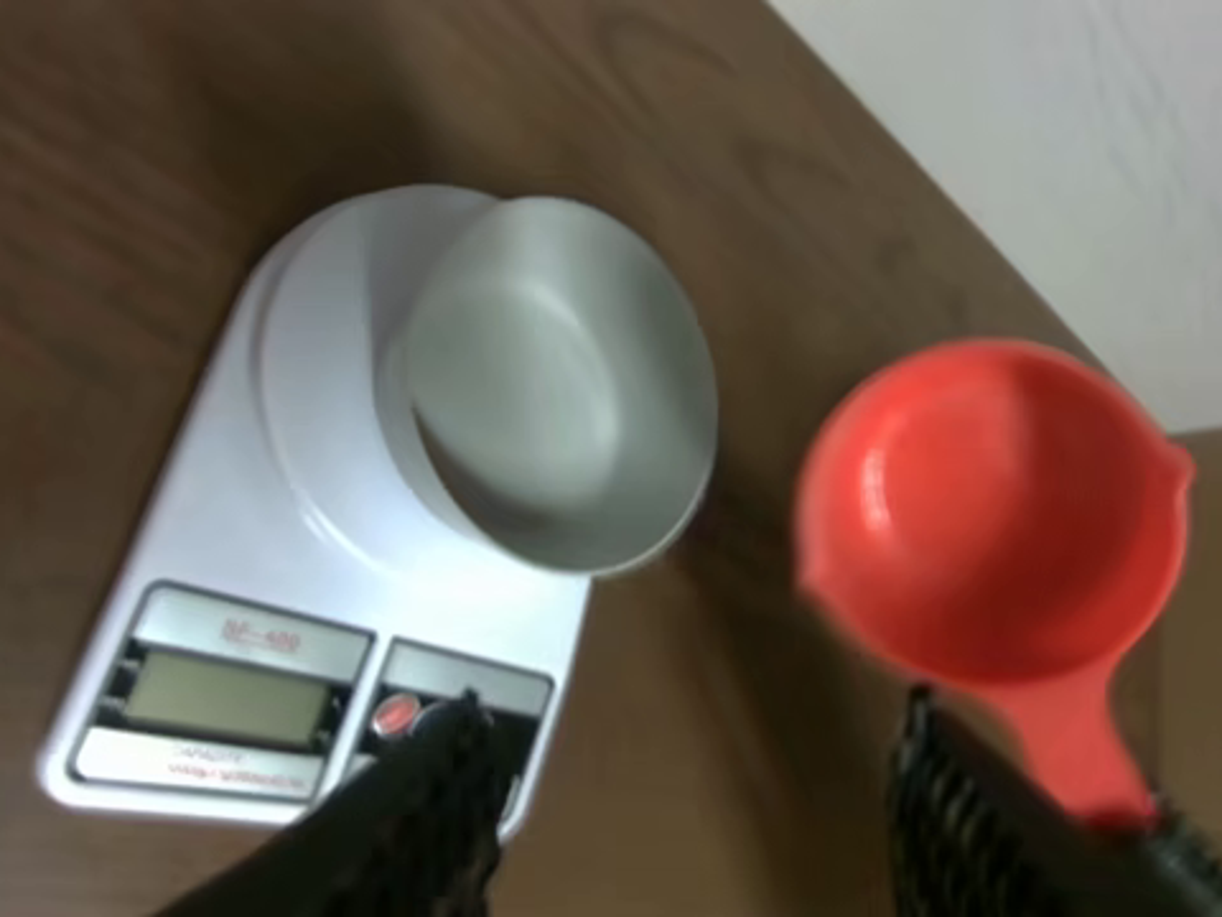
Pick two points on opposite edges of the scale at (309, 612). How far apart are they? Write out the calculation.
Actual size ≈ 15.2 cm
Edges: (171, 455), (578, 629)
Size in the image = √((578 - 171)² + (629 - 455)²) = 443 px
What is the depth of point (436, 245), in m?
0.279
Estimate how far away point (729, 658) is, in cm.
41.5
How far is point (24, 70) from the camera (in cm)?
23.8
